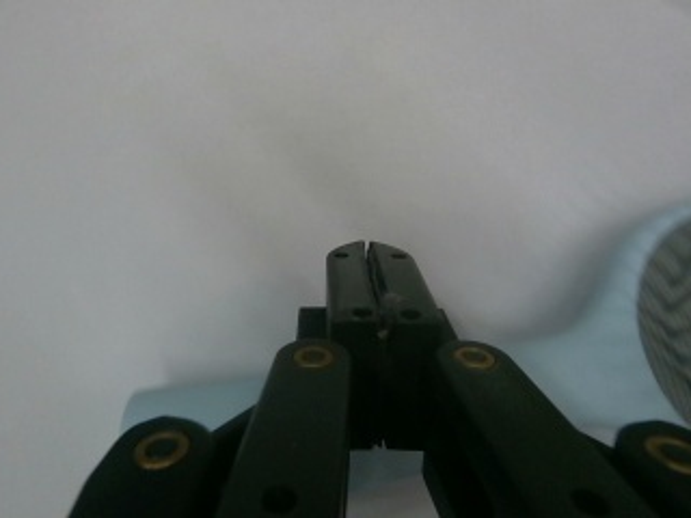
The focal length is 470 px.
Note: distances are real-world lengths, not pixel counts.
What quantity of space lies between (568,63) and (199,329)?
145 mm

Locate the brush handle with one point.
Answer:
(575,357)

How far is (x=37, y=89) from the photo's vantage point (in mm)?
143

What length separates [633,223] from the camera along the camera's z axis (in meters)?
0.139

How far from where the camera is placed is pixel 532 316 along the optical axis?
0.128m

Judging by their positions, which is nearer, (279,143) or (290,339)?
(290,339)

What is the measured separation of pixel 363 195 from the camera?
137mm

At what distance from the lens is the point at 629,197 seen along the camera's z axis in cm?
14.2

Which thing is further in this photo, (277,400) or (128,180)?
(128,180)

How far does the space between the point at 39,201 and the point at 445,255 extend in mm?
117

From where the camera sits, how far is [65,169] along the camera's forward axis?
0.134 m

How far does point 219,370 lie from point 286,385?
58mm

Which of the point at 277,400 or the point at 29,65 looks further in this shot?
the point at 29,65

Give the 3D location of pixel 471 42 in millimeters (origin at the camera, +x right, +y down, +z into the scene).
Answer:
(42, -73, 160)

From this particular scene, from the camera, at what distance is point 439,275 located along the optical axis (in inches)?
5.12

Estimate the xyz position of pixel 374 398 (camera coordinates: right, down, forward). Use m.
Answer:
(0.005, 0.023, 0.077)

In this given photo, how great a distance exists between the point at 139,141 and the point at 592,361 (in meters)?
0.133

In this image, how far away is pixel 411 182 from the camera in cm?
14.0
